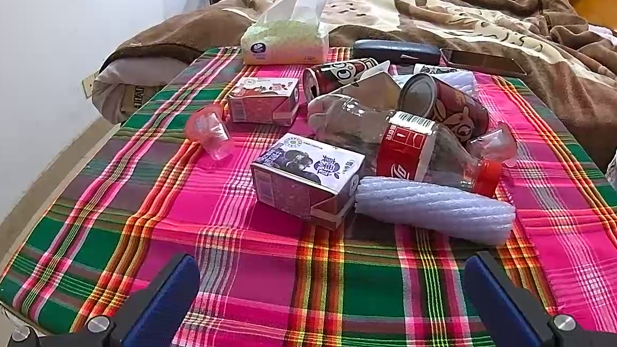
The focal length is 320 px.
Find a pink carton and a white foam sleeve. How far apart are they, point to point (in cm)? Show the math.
Pink carton: at (262, 100), depth ≈ 32.8 cm
White foam sleeve: at (435, 211), depth ≈ 20.8 cm
Gap across the image ≈ 17.2 cm
Depth gap = 32.8 − 20.8 = 12.0 cm
Straight-line distance = √(gap across the image² + depth gap²) = √(17.2² + 12.0²) = 21.0 cm
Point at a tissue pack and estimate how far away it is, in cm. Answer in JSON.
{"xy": [286, 34], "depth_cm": 47.5}
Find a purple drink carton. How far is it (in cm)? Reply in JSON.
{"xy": [307, 176], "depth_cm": 21.8}
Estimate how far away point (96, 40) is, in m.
1.130
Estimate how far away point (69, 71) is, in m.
0.994
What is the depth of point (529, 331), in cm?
6.4
